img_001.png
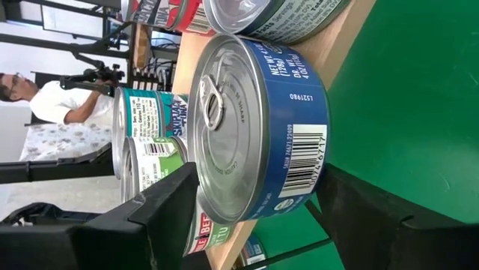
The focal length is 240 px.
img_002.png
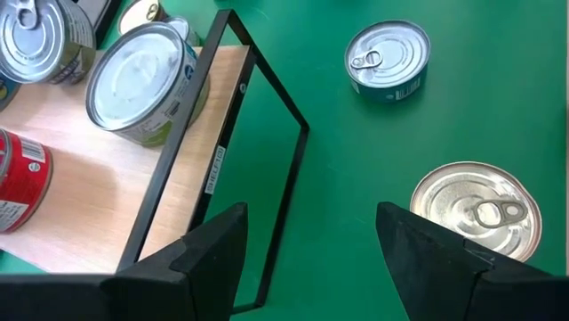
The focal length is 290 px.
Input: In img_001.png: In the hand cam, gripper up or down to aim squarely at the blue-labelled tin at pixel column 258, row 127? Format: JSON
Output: {"result": "up"}
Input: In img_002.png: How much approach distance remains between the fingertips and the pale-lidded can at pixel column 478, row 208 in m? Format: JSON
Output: {"result_m": 0.095}
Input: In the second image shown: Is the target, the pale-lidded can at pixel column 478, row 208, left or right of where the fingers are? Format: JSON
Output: {"result": "right"}
